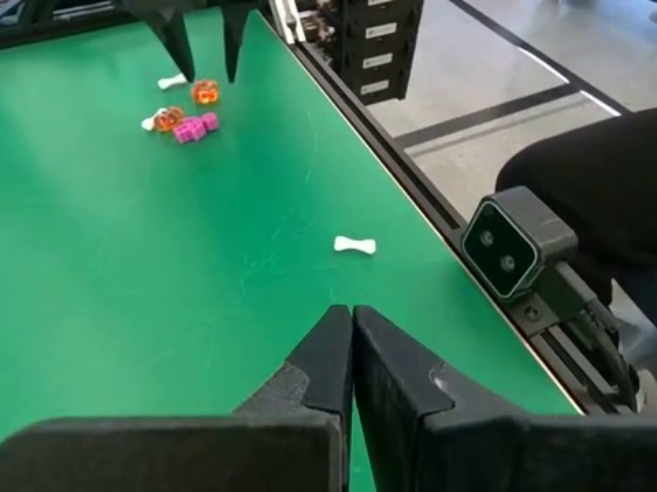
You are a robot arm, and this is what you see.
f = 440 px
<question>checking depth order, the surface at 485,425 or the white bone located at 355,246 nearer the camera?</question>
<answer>surface at 485,425</answer>
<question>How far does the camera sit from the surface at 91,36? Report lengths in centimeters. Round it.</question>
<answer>44</answer>
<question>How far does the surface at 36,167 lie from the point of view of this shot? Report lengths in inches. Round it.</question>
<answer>12</answer>
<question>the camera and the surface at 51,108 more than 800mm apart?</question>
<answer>no</answer>
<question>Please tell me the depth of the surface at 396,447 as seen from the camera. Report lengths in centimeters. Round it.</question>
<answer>7</answer>
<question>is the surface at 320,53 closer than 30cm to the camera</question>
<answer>no</answer>
